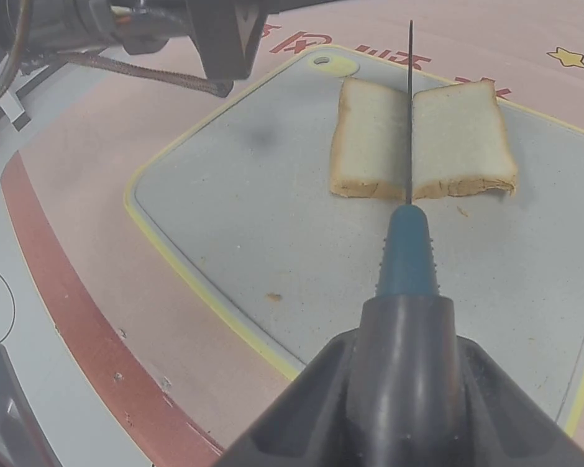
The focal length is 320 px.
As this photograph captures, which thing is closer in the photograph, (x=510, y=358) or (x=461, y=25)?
(x=510, y=358)

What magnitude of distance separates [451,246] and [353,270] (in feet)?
0.144

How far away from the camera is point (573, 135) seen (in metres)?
0.136

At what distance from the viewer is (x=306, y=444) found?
0.192 feet

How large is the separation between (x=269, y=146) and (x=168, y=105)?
0.121m

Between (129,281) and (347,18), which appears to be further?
(347,18)

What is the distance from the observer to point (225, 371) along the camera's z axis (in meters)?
0.136

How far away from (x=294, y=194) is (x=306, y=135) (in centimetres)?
4.4

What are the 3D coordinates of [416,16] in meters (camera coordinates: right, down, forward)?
(0.112, -0.216, 0.258)

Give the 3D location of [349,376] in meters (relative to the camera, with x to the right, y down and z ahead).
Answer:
(0.012, 0.034, 0.075)

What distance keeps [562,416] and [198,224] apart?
183 mm

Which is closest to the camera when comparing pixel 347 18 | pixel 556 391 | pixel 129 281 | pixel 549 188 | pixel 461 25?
pixel 556 391

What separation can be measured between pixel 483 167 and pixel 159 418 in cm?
18.1

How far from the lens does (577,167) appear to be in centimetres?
12.6

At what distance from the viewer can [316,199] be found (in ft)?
0.539

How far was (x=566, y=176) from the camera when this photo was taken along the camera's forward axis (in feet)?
0.413

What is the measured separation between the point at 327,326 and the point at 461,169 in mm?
92

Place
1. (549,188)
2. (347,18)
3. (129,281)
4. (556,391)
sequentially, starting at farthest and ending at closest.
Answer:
(347,18), (129,281), (549,188), (556,391)

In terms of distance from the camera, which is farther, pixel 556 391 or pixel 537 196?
pixel 537 196

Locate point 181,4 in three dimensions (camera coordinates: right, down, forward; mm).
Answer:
(-49, -83, 108)

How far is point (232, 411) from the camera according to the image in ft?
0.417

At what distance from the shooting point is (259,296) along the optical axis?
0.482ft

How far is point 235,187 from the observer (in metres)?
0.184
